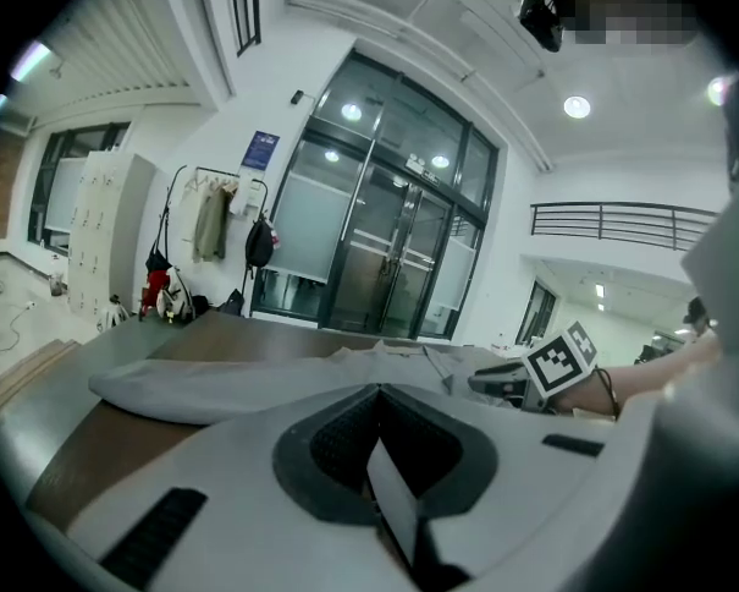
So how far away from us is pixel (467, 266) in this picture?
approx. 322 centimeters
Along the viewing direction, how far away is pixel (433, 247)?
approx. 285 centimeters
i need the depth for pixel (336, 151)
approx. 205 centimeters
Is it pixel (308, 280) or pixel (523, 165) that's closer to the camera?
pixel (308, 280)
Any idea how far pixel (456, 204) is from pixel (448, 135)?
approx. 139 centimeters
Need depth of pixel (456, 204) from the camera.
approx. 274 centimeters
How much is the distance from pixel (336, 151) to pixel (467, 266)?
approx. 291 centimeters
